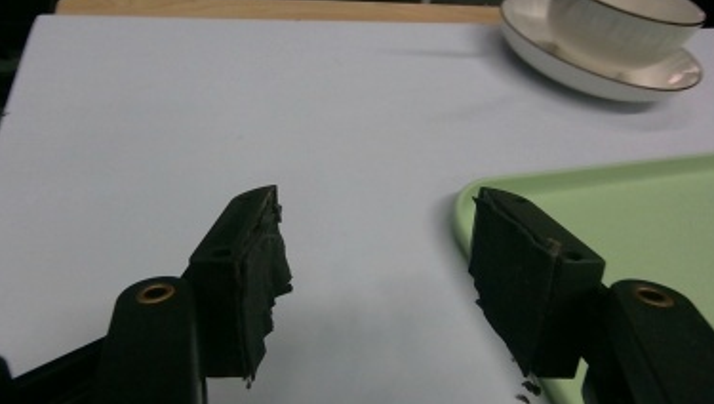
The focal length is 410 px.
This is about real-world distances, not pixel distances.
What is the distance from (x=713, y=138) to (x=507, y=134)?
0.652 feet

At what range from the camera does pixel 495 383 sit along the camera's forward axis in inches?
6.73

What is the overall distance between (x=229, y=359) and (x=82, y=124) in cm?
21.9

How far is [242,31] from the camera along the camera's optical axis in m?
0.34

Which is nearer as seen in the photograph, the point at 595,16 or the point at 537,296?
the point at 537,296

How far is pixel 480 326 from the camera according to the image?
0.619 feet

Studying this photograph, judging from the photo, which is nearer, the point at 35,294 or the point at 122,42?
the point at 35,294

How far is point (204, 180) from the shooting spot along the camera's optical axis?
8.64 inches

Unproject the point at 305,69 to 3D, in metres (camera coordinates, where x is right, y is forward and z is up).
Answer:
(-0.040, 0.316, 0.101)

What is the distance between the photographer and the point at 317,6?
44.8cm

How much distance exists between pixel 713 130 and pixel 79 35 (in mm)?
521

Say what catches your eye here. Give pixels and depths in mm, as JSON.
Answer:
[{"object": "tray", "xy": [659, 214], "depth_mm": 269}, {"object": "cup", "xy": [623, 14], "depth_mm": 314}]

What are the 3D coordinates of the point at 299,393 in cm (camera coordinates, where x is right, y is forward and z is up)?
(-2.2, 15.4, -7.2)

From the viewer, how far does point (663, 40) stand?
32.4 cm

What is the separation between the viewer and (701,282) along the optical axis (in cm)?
23.4

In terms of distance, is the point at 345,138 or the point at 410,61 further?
the point at 410,61

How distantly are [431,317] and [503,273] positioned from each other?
10.2 centimetres

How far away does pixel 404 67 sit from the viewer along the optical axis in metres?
0.34
